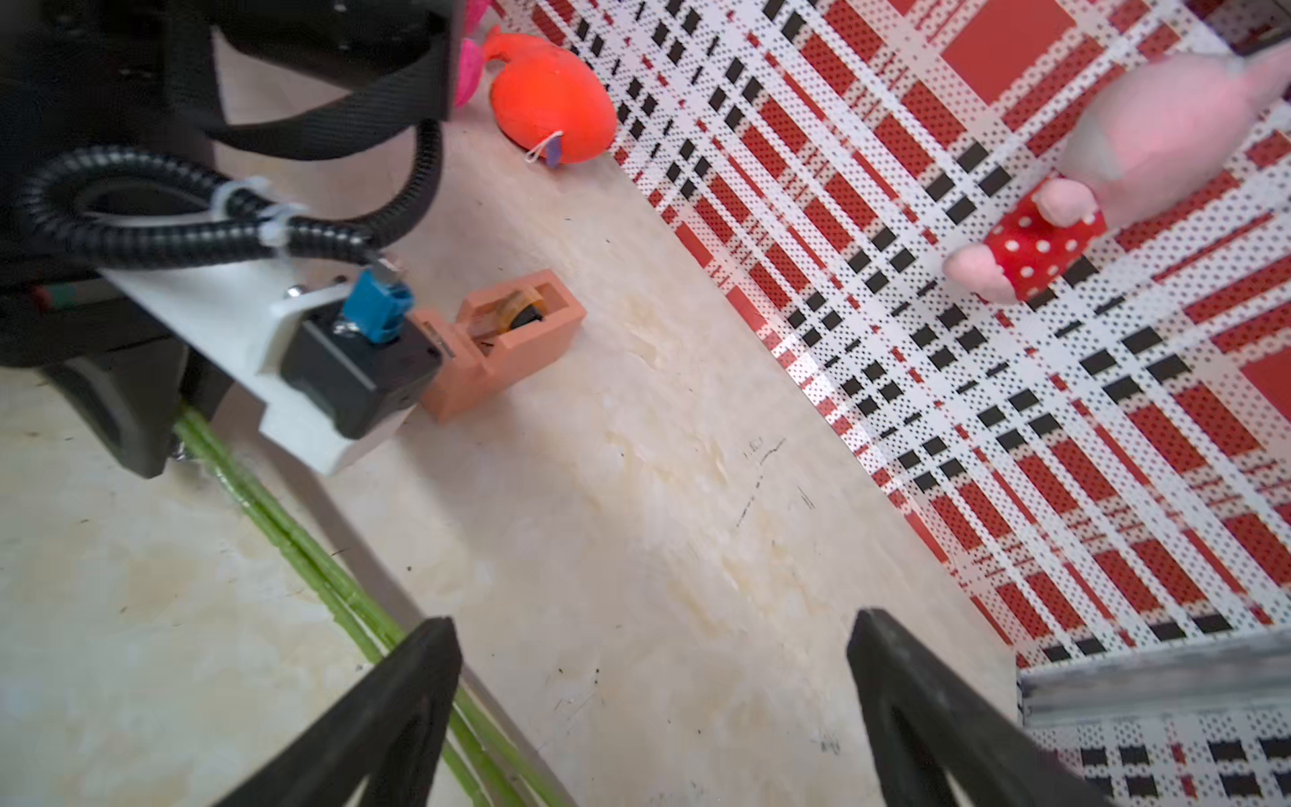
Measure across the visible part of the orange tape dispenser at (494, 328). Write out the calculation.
Physical span ≈ 6.6 cm
Edges: (482, 290), (512, 385)
Span in pixels = √((512 - 482)² + (385 - 290)²) = 100 px
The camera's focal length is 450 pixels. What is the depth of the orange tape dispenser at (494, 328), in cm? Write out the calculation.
Depth = focal length · physical span / span in pixels = 450 · 6.6 / 100 = 29.7 cm
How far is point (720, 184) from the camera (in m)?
0.60
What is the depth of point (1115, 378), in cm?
42.3
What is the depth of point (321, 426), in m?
0.14
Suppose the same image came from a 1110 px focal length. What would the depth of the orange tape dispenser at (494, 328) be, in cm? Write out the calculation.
Depth = focal length · physical span / span in pixels = 1110 · 6.6 / 100 = 73.3 cm
